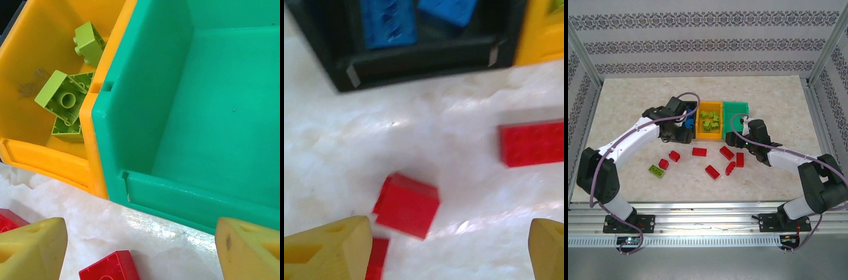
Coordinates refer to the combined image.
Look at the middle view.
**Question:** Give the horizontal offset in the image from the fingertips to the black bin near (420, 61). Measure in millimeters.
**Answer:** 19 left

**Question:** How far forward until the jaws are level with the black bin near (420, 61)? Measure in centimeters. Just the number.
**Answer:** 9.8

